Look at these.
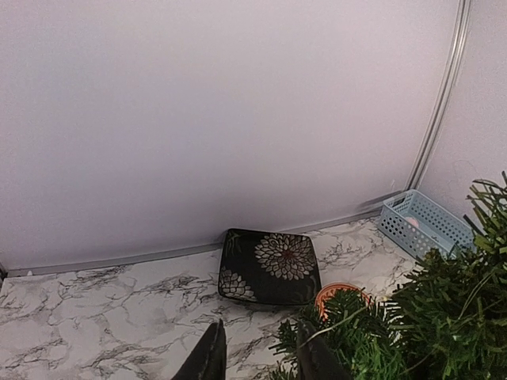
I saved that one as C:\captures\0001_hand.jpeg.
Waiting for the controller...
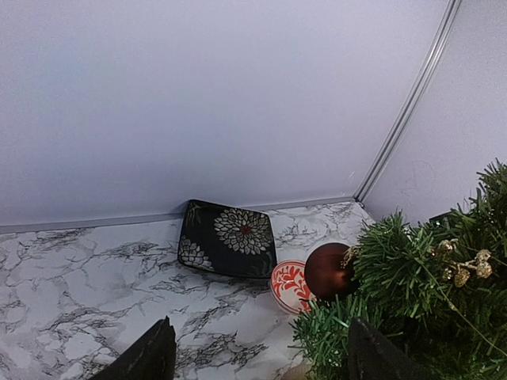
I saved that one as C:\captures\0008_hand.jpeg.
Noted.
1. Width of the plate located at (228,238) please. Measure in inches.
7.7
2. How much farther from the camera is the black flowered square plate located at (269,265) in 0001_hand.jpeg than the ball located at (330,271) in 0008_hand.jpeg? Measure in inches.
13.6
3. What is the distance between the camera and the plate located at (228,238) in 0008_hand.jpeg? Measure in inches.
22.0
